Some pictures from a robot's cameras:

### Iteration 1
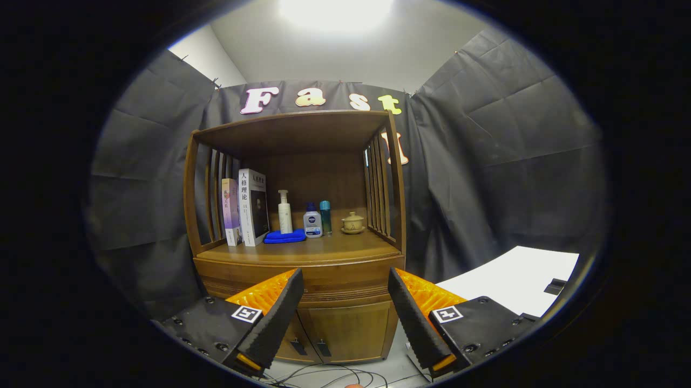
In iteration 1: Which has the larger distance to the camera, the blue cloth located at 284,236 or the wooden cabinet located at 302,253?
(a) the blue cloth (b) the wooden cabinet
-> a
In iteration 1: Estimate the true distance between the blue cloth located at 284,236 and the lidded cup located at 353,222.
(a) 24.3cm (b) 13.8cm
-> a

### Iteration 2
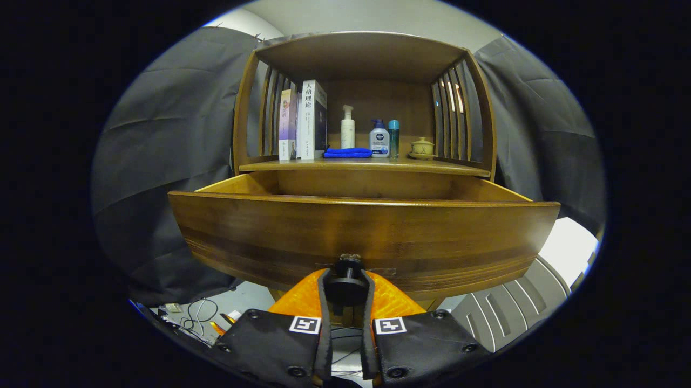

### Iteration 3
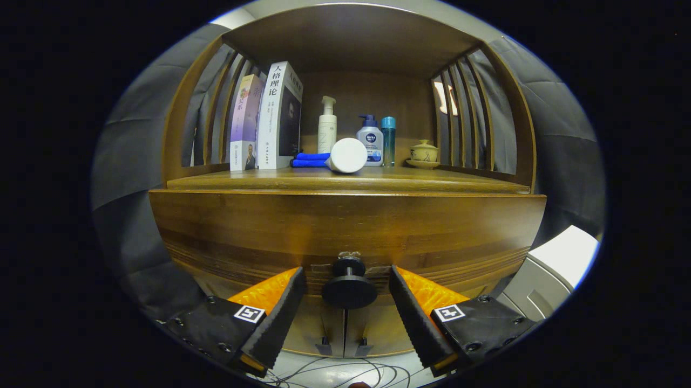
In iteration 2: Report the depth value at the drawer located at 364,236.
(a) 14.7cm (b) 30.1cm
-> a
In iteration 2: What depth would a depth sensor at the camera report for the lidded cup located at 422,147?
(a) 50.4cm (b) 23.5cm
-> a
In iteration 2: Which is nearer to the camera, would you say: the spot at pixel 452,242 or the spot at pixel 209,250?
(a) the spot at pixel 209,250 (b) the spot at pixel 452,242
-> b
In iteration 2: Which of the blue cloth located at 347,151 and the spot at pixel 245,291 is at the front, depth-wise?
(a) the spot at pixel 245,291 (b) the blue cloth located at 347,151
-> b
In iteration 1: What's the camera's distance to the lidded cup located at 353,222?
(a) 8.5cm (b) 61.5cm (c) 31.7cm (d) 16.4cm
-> b
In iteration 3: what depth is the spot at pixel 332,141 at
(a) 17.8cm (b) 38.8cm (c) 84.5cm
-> b
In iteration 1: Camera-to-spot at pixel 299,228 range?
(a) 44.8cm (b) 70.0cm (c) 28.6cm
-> b
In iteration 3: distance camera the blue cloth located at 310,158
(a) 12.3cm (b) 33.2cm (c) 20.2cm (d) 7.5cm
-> b
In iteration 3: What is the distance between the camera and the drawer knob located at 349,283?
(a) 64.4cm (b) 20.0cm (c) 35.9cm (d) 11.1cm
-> d
